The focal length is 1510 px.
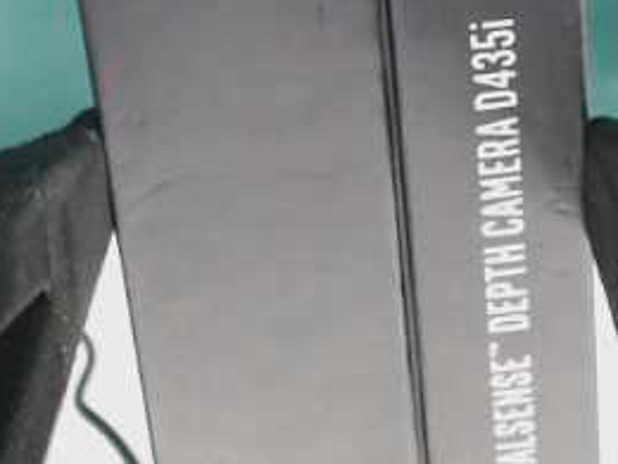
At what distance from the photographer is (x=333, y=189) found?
0.526 feet

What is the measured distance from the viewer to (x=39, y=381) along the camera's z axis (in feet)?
0.47

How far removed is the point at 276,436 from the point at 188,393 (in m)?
0.01

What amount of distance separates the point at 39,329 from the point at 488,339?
0.05 meters

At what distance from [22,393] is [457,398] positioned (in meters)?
0.05

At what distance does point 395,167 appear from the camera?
0.16m

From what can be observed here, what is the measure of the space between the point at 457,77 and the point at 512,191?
0.57 inches

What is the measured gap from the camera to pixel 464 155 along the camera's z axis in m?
0.16

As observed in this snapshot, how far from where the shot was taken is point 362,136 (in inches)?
6.21

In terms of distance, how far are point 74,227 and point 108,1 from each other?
0.075ft

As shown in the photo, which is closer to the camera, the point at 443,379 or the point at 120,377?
the point at 443,379

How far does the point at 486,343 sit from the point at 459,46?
0.04 meters

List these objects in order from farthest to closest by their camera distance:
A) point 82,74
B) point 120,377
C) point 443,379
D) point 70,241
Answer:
point 120,377, point 82,74, point 443,379, point 70,241

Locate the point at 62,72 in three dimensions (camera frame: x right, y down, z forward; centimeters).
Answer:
(-8.2, -5.3, 50.5)

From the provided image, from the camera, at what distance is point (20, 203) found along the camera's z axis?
0.14 m

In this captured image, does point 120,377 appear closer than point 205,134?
No

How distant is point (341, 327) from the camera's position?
0.17 metres

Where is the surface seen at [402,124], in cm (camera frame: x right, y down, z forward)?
(1.0, -1.1, 15.7)

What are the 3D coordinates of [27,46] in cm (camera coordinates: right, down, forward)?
(-9.3, -6.1, 49.9)

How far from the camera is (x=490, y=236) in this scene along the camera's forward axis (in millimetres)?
163

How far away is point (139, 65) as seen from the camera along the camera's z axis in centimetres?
15.4

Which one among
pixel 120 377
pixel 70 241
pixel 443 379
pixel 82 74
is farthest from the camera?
pixel 120 377

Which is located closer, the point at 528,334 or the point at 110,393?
the point at 528,334
